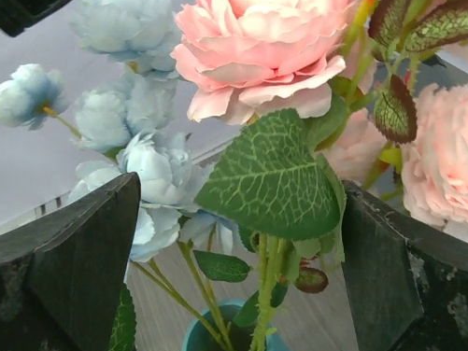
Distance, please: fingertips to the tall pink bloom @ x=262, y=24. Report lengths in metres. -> 0.06 m
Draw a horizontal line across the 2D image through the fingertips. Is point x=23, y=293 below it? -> yes
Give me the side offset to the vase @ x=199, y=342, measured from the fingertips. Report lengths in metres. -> left by 0.03 m
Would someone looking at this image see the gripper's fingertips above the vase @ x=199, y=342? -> yes
